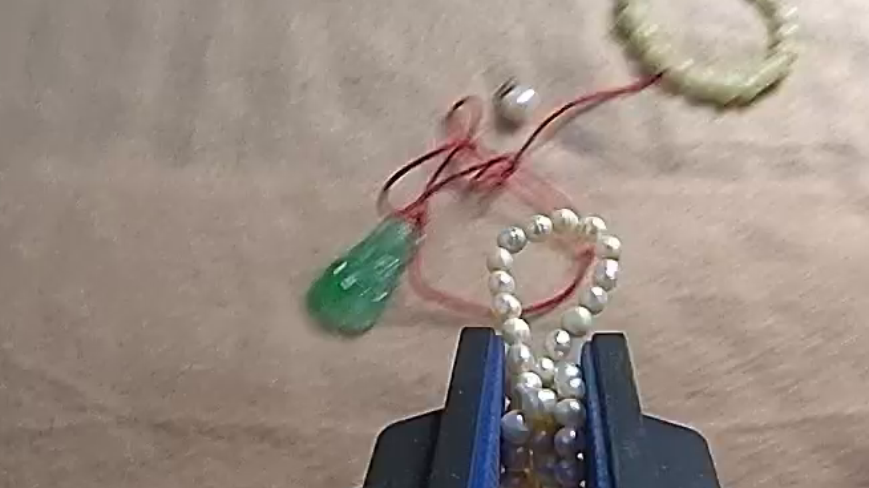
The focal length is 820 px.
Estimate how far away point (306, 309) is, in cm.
17.8
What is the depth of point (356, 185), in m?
0.196
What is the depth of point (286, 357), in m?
0.172
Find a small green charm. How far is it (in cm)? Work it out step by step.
Pixel: (351, 290)
Edge pixels: (322, 324), (415, 231)
Size in pixels = sqrt((415 - 322)^2 + (324 - 231)^2) = 132 px
Physical size: about 3.1 cm
Distance from the camera = focal length * physical size / size in pixels = 820 * 3.1 / 132 = 19.3 cm
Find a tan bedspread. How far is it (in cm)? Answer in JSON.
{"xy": [12, 1], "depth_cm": 19.5}
